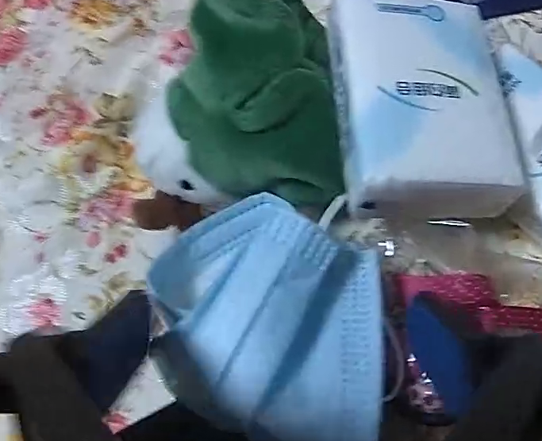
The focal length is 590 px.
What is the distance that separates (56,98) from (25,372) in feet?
0.632

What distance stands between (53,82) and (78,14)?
0.140 ft

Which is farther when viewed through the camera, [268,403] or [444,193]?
[444,193]

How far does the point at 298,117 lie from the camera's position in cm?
18.1

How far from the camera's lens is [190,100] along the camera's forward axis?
184 millimetres

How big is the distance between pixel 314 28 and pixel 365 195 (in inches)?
2.81

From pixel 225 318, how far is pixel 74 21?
20.1 centimetres

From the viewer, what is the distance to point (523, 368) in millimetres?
86

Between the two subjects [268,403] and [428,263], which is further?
[428,263]

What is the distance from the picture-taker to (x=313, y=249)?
0.149m

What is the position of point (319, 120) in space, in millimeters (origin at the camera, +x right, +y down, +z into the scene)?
(15, -31, 183)

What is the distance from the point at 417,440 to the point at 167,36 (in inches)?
7.80

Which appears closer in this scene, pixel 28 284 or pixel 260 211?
pixel 260 211

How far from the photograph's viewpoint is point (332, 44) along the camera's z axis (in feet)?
0.601

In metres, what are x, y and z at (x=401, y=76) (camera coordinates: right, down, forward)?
(0.038, -0.041, 0.165)

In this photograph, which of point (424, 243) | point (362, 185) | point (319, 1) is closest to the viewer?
point (362, 185)

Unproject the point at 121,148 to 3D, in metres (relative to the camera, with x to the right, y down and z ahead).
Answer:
(-0.062, -0.029, 0.239)

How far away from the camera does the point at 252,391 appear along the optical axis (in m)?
0.134

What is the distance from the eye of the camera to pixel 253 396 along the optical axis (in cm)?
13.4

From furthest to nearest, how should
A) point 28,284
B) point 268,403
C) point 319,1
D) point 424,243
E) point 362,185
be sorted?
point 319,1, point 28,284, point 424,243, point 362,185, point 268,403

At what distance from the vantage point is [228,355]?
0.447ft

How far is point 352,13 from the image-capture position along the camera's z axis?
0.571 feet
